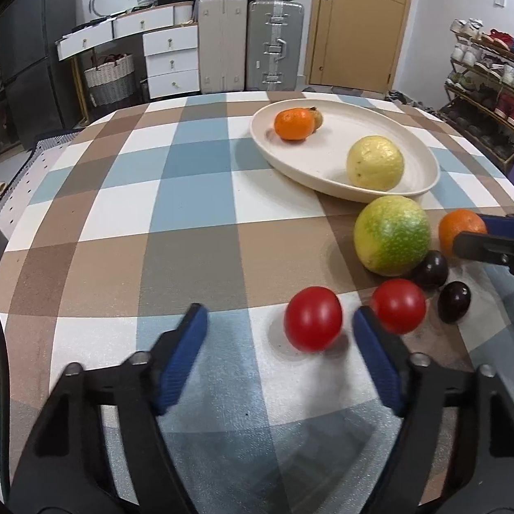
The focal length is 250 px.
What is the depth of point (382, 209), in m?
0.149
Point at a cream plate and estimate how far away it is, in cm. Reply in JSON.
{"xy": [314, 161], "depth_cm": 25.3}
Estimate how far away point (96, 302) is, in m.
0.139
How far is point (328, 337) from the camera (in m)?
0.119
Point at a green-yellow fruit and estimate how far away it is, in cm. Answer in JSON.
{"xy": [392, 229], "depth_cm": 14.0}
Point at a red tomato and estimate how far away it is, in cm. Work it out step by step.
Pixel: (314, 314)
Endpoints: (284, 319), (342, 319)
Apparent span = 342 − 284 = 58 px
Actual span ≈ 3.0 cm
Distance from the camera = focal length × actual span ÷ apparent span = 250 × 3.0 ÷ 58 = 12.9 cm
